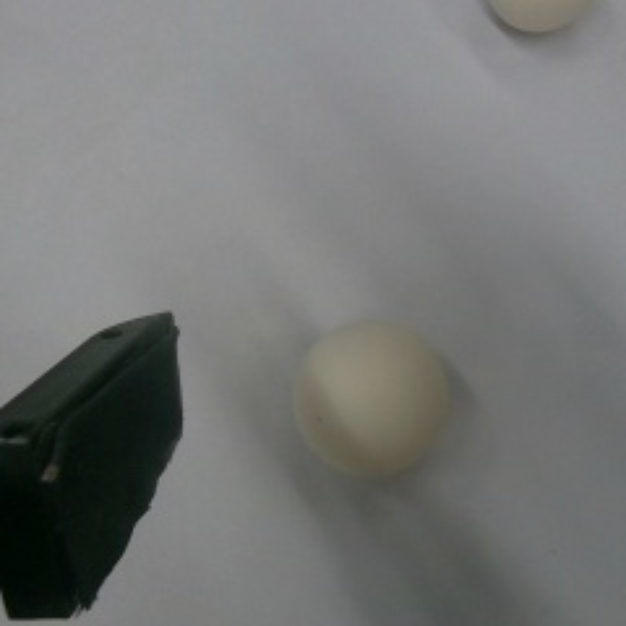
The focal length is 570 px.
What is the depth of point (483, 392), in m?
0.171
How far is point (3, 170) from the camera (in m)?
0.183
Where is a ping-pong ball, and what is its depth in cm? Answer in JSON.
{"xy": [371, 397], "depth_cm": 13.2}
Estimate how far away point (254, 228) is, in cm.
18.2
